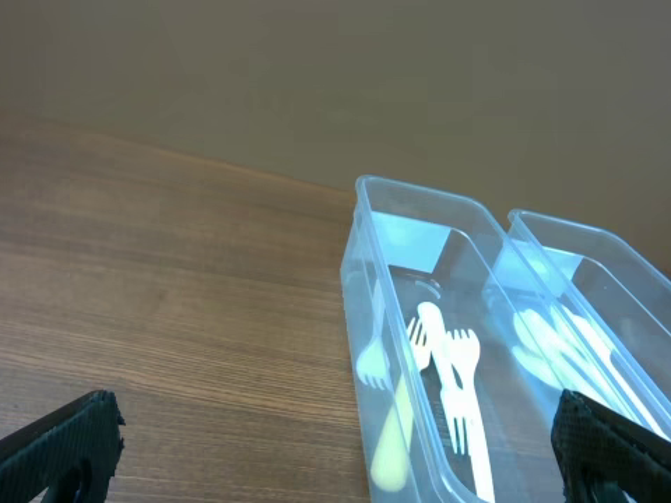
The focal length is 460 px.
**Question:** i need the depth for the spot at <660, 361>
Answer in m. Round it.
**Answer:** about 0.39 m

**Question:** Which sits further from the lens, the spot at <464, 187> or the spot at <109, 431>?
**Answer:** the spot at <464, 187>

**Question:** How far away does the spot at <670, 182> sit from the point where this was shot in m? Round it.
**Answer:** about 0.63 m

